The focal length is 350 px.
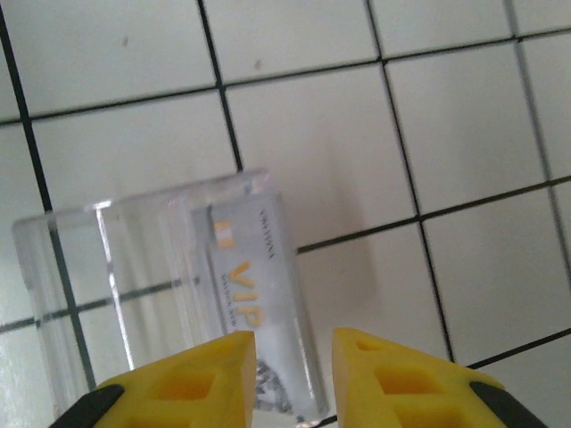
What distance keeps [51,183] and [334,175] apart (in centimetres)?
15.1

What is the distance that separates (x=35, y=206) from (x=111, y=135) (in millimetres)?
52

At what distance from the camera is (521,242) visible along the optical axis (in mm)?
231

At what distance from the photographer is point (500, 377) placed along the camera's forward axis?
0.225 meters

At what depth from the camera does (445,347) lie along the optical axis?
21.8cm

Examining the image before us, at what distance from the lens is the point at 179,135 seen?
19.1 centimetres

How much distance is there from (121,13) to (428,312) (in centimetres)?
24.5

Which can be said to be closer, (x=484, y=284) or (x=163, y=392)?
(x=163, y=392)

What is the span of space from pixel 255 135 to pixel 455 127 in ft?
0.422

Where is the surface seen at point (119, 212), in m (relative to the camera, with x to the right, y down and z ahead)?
(-0.087, -0.003, 0.183)

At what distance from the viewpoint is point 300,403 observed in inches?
5.31

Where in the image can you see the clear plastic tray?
(143, 201)

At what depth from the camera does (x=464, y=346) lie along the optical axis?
0.221 meters

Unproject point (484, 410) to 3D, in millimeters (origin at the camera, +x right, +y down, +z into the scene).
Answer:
(31, 30, 55)

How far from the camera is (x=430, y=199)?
0.219 meters

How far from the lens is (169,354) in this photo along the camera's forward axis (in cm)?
18.5

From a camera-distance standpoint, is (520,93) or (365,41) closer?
(365,41)

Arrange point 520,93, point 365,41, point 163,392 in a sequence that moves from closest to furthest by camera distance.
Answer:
point 163,392 < point 365,41 < point 520,93
